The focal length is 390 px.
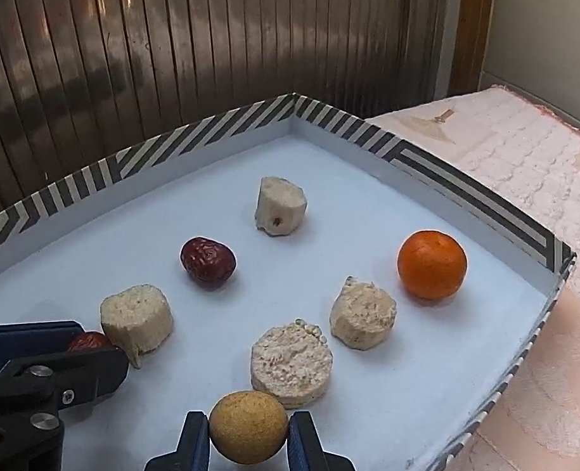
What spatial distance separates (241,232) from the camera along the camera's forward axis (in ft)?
0.701

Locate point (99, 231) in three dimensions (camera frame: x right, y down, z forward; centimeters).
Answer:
(-11.1, -0.6, 21.2)

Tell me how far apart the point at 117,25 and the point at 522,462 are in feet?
1.325

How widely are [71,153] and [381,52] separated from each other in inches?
18.30

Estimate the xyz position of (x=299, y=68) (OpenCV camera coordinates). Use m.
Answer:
(0.017, -0.213, 0.462)

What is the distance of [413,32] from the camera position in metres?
0.570

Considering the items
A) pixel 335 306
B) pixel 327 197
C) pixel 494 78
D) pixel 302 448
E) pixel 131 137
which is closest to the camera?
pixel 302 448

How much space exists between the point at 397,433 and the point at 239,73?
0.388 meters

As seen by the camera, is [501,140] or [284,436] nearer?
[284,436]

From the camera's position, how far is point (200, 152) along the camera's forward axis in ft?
0.842

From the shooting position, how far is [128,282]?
18.2cm

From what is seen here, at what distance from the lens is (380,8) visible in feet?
1.640

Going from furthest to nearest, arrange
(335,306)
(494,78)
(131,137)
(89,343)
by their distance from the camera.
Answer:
(494,78) > (131,137) > (335,306) > (89,343)

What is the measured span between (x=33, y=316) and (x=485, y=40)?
2.776 feet

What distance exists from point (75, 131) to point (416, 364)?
0.325m

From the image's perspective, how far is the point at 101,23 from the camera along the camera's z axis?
27.5 cm

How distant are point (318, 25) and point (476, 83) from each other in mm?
436

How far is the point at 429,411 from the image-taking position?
138mm

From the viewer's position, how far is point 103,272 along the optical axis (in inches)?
7.37

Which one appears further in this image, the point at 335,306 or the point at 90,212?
the point at 90,212

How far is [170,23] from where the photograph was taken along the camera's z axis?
1.055 feet

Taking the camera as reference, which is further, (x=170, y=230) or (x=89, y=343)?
(x=170, y=230)

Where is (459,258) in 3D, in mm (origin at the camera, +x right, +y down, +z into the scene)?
(79, 7, 170)
